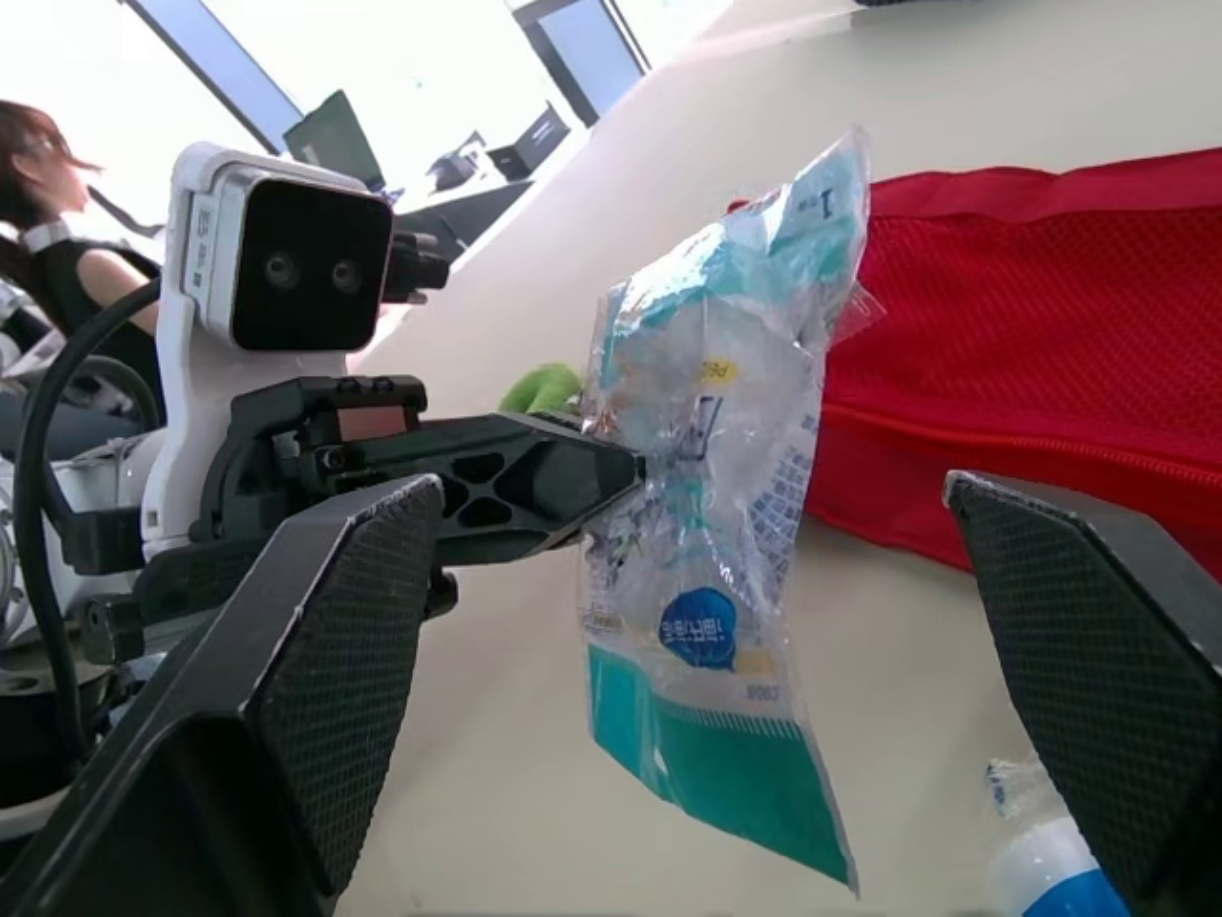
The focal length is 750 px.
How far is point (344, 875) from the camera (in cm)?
6.8
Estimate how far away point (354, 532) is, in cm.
7.4
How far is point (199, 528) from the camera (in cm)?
17.5
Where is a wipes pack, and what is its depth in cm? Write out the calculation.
Pixel: (715, 339)
Opposite edges: (715, 823), (727, 216)
Apparent size = sqrt((727 - 715)^2 + (823 - 216)^2) = 607 px
Actual size: about 11.2 cm
Distance from the camera = focal length * actual size / apparent size = 750 * 11.2 / 607 = 13.8 cm
